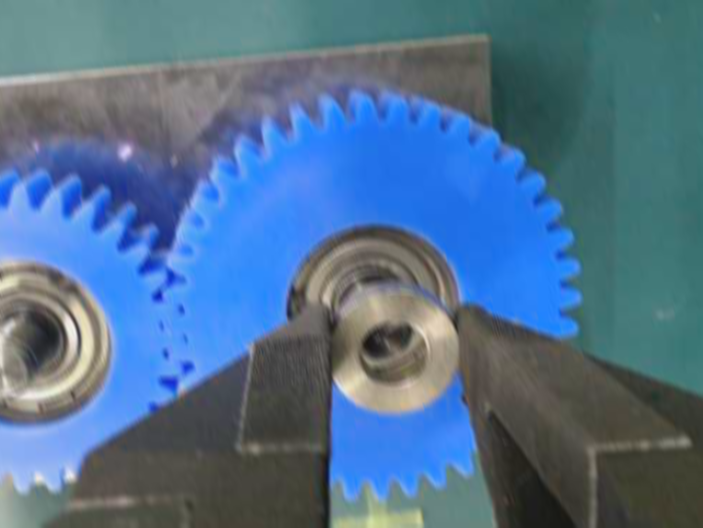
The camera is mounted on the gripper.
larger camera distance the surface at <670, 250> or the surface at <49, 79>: surface at <670, 250>
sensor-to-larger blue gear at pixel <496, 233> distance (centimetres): 18.9
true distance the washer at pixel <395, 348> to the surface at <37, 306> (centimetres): 7.4
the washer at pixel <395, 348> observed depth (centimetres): 16.8
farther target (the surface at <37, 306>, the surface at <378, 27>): surface at <378, 27>
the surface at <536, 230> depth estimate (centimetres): 19.0
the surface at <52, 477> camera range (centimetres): 19.0
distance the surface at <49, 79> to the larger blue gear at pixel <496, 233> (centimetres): 10.8
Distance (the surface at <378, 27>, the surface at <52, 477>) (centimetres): 13.8
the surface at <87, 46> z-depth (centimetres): 23.7
